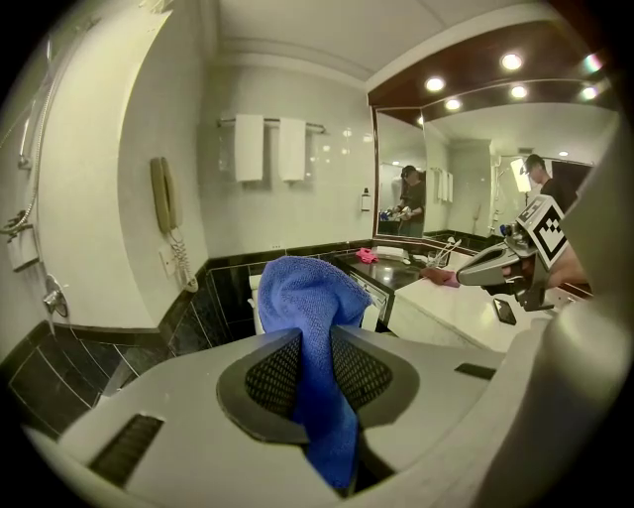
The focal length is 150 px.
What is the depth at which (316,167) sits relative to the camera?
850 millimetres

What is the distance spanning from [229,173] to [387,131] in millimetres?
1187

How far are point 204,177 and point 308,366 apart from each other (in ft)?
3.041

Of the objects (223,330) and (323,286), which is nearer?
(323,286)

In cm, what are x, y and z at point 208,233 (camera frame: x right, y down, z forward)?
(-58.3, -10.5, 72.8)

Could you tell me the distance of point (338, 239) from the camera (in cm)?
104.6

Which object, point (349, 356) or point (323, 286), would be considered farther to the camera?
point (323, 286)

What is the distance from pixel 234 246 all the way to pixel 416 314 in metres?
0.958

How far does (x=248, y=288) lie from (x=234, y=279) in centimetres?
10.5

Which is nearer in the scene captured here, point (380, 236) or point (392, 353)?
point (392, 353)

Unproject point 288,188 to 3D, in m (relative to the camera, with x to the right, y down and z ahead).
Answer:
(-0.146, -0.377, 0.826)

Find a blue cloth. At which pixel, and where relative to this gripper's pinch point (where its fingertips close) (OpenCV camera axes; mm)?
(310, 299), offset (-10, -20, -4)

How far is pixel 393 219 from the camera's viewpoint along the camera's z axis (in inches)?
42.24

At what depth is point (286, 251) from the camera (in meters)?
0.927

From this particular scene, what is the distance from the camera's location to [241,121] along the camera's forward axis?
56.0cm

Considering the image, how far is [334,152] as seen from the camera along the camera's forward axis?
2.830 feet

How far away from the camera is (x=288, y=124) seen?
2.130 feet

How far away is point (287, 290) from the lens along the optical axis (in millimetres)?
108
